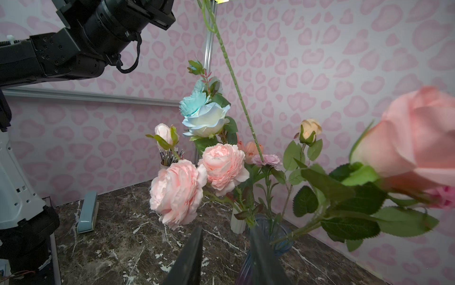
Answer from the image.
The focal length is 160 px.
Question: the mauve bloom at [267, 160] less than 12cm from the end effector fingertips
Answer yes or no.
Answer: No

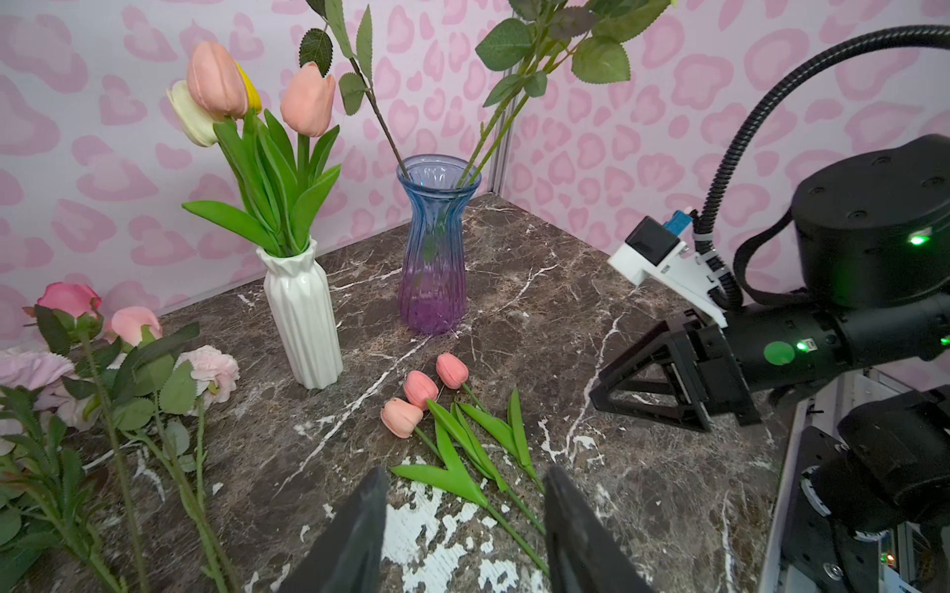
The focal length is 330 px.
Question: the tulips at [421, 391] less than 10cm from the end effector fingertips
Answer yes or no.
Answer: No

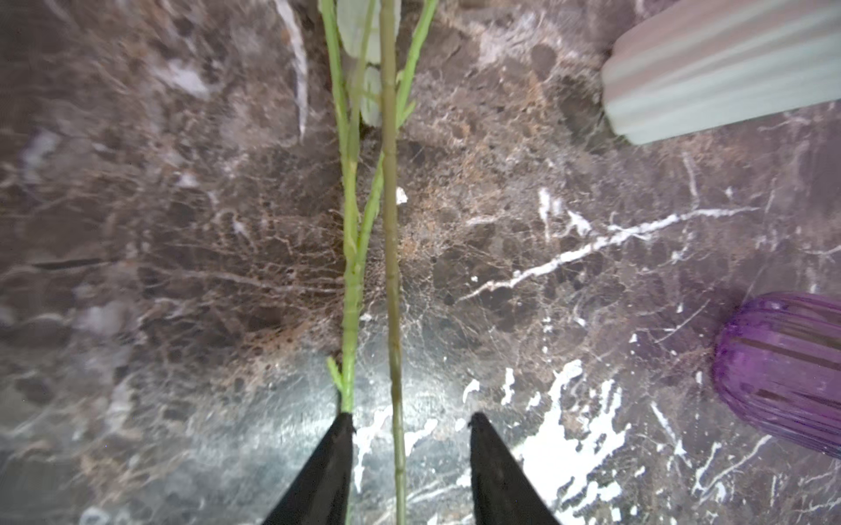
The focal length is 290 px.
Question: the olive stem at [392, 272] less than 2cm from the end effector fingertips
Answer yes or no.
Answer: No

